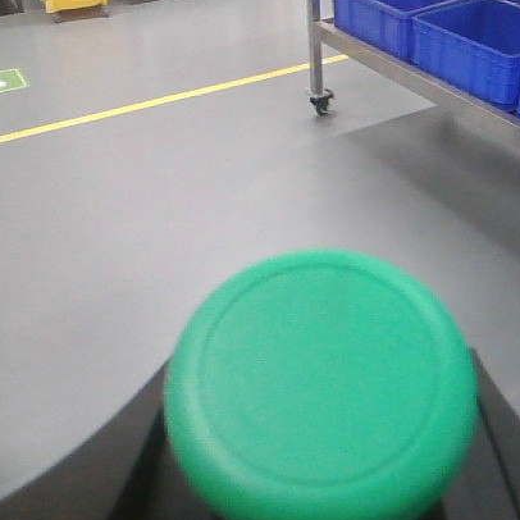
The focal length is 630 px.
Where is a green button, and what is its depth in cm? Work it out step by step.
Pixel: (319, 391)
Edge pixels: (164, 400), (475, 400)
Span in pixels = 475 - 164 = 311 px
Actual span ≈ 3.8 cm
Distance from the camera = focal length × actual span / span in pixels = 630 × 3.8 / 311 = 7.7 cm
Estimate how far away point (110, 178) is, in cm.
218.8
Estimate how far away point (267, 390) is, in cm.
7.8
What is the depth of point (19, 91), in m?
2.83
